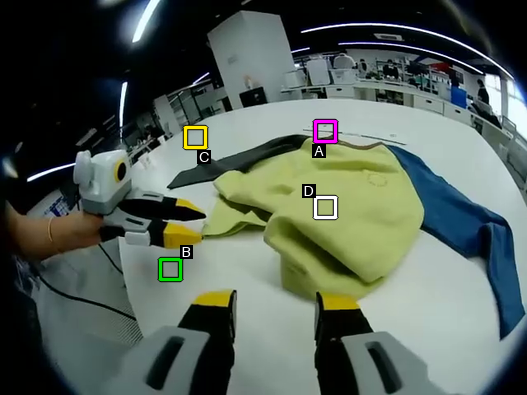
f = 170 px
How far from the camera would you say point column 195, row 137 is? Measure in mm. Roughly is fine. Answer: 852 mm
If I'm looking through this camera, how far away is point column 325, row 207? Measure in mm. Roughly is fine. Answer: 146 mm
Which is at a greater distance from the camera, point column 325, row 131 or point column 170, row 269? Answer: point column 325, row 131
